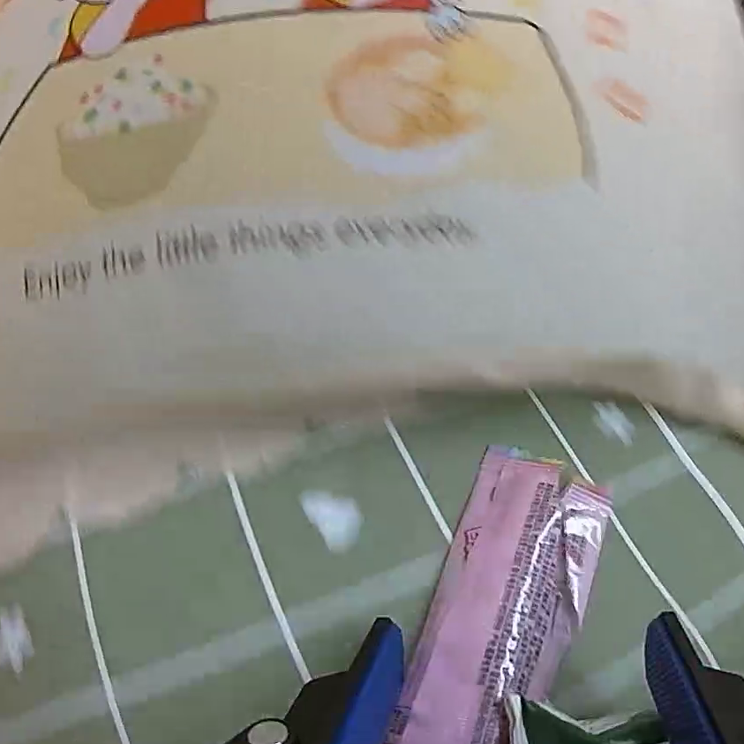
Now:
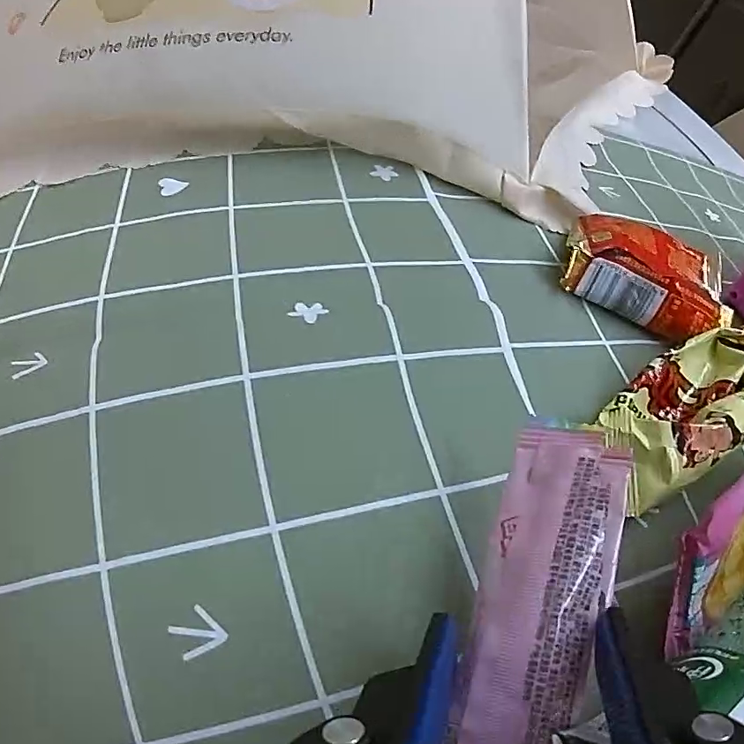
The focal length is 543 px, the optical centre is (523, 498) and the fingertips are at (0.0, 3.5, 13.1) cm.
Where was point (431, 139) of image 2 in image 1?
[671, 372]
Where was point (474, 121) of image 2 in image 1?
[722, 340]
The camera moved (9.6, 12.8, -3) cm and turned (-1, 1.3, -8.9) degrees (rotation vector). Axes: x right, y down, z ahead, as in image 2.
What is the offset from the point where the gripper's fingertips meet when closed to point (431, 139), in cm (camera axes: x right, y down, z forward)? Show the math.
In image 1: (671, 372)
Lens distortion: too large to triangulate
Depth by eye ~ 20.9 cm
Right of the camera ~ -4.3 cm
Down from the camera ~ -16.7 cm
From the fingertips = (right, down, depth) - fingertips = (-4.3, -16.7, 20.9) - (0.0, 3.5, 13.1) = (-4.3, -20.2, 7.8) cm
If I closed now, would that point be between the fingertips? no
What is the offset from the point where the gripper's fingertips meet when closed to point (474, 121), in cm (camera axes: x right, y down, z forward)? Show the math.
In image 1: (722, 340)
Lens distortion: too large to triangulate
Depth by eye ~ 20.8 cm
Right of the camera ~ -2.3 cm
Down from the camera ~ -17.6 cm
From the fingertips = (right, down, depth) - fingertips = (-2.3, -17.6, 20.8) - (0.0, 3.5, 13.1) = (-2.3, -21.1, 7.7) cm
If I closed now, would that point be between the fingertips? no
